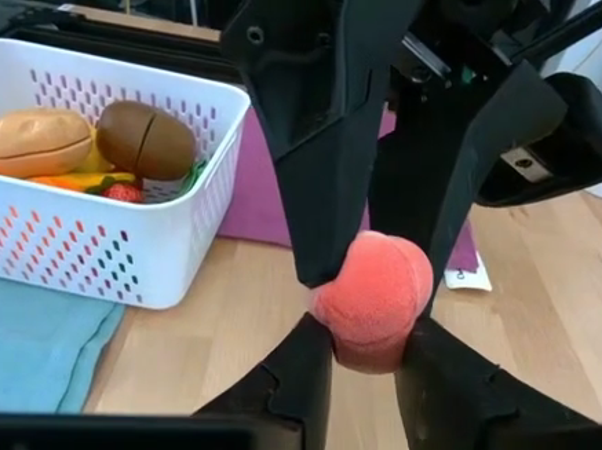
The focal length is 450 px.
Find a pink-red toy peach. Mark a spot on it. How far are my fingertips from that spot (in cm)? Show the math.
Where the fingertips would meet: pixel (356, 328), depth ≈ 11.0 cm
Pink-red toy peach: pixel (375, 291), depth ≈ 9.0 cm
Forward = object depth − fingertip depth = 9.0 − 11.0 = -2.0 cm
Right of the fingertips ≈ 0.2 cm
Down from the fingertips ≈ -1.1 cm
Straight-line distance = √(forward² + right² + down²) = √((-2.0)² + 0.2² + (-1.1)²) = 2.3 cm
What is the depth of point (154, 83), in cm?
31.0
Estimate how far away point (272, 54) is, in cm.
12.4
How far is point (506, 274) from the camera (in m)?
0.341
